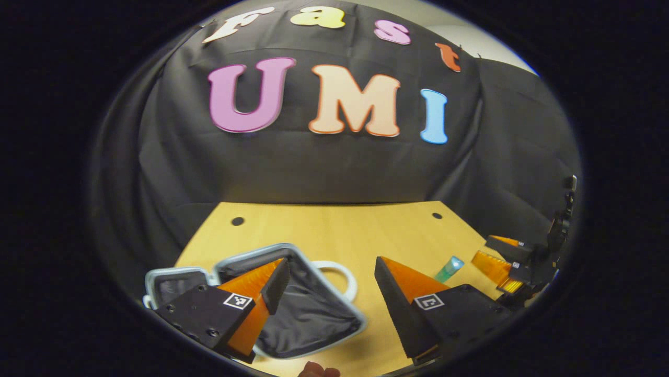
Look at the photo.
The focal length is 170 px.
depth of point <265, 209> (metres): 0.605
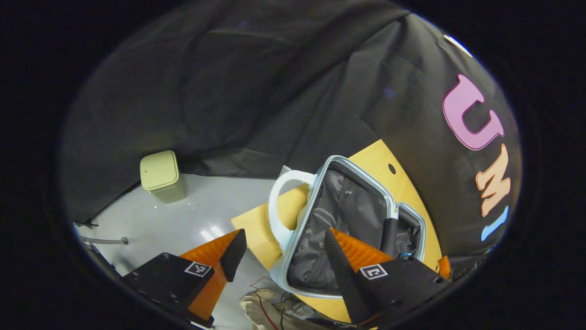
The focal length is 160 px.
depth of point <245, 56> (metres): 0.294
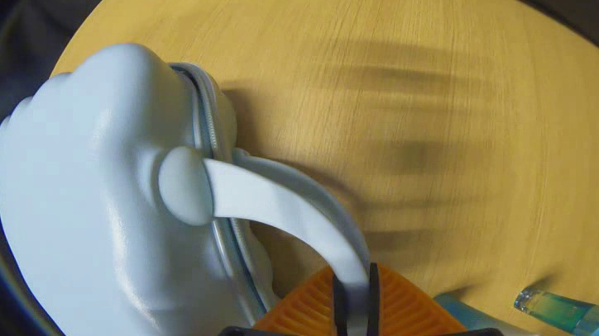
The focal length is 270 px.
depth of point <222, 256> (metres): 0.126
